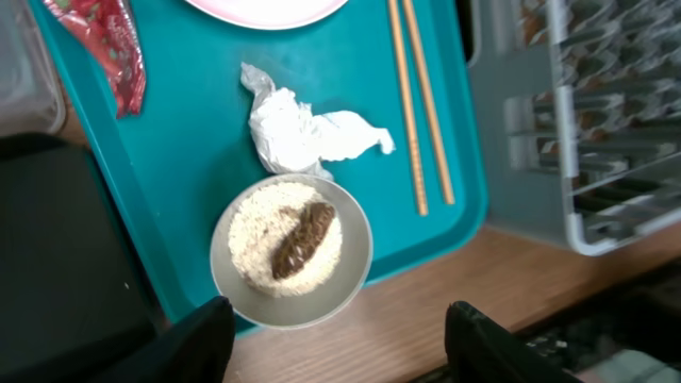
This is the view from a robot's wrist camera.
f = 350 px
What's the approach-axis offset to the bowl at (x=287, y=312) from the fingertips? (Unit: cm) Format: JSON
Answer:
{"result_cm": 13.6}
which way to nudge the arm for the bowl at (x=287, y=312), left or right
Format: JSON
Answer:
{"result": "left"}
